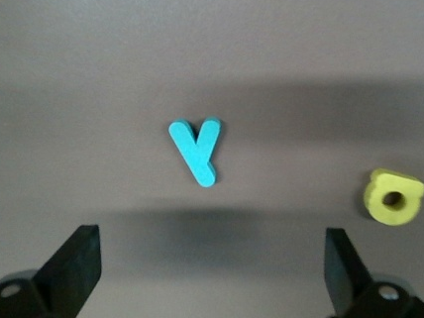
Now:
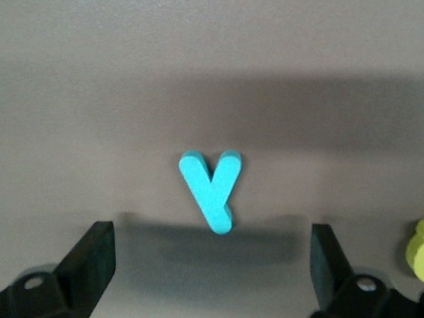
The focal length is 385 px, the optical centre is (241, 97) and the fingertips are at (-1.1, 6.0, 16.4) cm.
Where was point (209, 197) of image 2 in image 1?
[194, 155]
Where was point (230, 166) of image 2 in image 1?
[211, 129]
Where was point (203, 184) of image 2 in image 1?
[189, 145]
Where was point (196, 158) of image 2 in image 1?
[183, 123]
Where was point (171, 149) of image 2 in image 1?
[162, 119]
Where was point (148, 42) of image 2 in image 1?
[139, 30]
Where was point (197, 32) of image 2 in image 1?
[179, 20]
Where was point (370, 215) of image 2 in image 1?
[331, 167]
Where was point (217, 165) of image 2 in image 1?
[200, 129]
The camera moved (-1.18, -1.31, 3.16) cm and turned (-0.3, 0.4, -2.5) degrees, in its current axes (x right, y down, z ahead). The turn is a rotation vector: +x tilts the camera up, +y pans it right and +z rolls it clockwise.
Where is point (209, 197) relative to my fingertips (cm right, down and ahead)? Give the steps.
In image 1: (194, 155)
Lens distortion: small
Without the rotation = (194, 155) rotated by (0.3, -0.4, 2.5) degrees = (189, 151)
Parallax in y = 151 - 197 = -46 px
Pixels from centre = 151 - 97 = 54 px
Depth = (focal length * move down - pixels from centre * move ahead) / parallax = (385 * (-1.31) - 54 * 3.16) / (-46) = (-504.35 - 170.64) / (-46) = -674.99 / (-46) = 14.7 cm
Right of the camera = (x - centre x) * depth / focal length = (209 - 241) * 14.7 / 385 = -1.2 cm
Down from the camera = (y - centre y) * depth / focal length = (197 - 97) * 14.7 / 385 = 3.8 cm
Offset = (right, down, depth) - fingertips = (-1.2, 3.8, 14.7) - (-1.1, 6.0, 16.4) = (-0.1, -2.2, -1.7) cm
Is that point where the fingertips would close? no
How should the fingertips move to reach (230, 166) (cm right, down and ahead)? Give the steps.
In image 1: (211, 129)
Lens distortion: small
Without the rotation = (211, 129) rotated by (0.3, -0.4, 2.5) degrees = (207, 126)
Parallax in y = 126 - 166 = -40 px
Pixels from centre = 126 - 97 = 29 px
Depth = (focal length * move down - pixels from centre * move ahead) / parallax = (385 * (-1.31) - 29 * 3.16) / (-40) = (-504.35 - 91.64) / (-40) = -595.99 / (-40) = 14.9 cm
Right of the camera = (x - centre x) * depth / focal length = (230 - 241) * 14.9 / 385 = -0.4 cm
Down from the camera = (y - centre y) * depth / focal length = (166 - 97) * 14.9 / 385 = 2.7 cm
Offset = (right, down, depth) - fingertips = (-0.4, 2.7, 14.9) - (-1.1, 6.0, 16.4) = (0.7, -3.3, -1.5) cm
Is that point where the fingertips would close? no
